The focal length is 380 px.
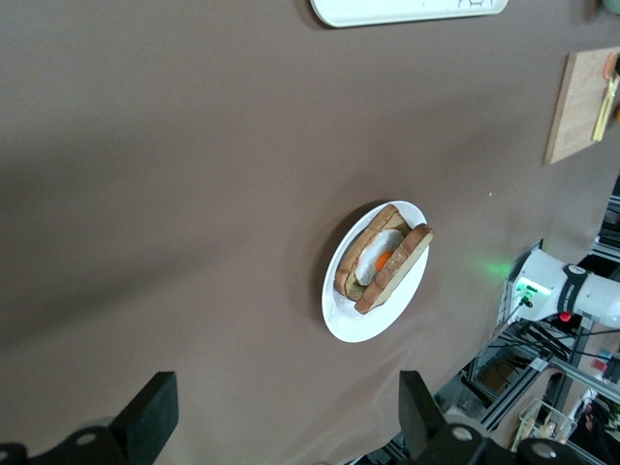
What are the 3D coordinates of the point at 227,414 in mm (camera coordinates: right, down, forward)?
(-113, 233, 490)

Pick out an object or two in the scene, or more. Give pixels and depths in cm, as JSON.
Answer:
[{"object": "fried egg", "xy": [382, 262], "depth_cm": 52.1}]

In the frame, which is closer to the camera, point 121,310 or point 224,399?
point 121,310

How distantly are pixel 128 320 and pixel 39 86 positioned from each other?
21.2 centimetres

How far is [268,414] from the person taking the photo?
0.544 m

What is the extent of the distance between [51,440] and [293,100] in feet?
1.342

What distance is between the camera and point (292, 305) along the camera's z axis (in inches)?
19.76

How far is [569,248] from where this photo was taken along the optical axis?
1.288m

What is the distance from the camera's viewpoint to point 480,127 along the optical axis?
2.167 feet

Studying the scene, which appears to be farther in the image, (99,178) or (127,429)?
(99,178)

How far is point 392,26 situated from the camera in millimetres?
454

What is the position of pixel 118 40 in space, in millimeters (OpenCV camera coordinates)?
(-149, -151, 285)

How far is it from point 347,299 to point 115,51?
16.32 inches

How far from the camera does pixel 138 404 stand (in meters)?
0.122

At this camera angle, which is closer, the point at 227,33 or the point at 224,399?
the point at 227,33

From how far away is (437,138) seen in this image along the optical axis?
23.13 inches

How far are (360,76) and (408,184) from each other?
0.640 feet

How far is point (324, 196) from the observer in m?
0.474
